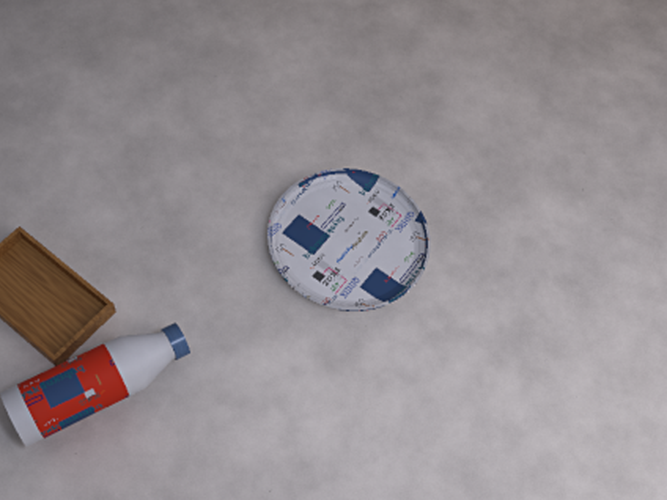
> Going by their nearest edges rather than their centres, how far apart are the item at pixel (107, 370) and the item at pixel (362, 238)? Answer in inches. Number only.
4.4
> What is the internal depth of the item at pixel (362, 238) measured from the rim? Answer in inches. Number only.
0.4
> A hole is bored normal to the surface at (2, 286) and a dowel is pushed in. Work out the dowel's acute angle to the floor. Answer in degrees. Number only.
90
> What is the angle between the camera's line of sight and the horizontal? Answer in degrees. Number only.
60
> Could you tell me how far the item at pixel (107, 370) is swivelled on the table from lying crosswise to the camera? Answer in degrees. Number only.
31
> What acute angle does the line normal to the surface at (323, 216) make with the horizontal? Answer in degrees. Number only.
90
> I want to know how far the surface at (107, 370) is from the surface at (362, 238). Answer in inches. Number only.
10.9
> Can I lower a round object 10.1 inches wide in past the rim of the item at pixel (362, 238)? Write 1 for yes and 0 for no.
0
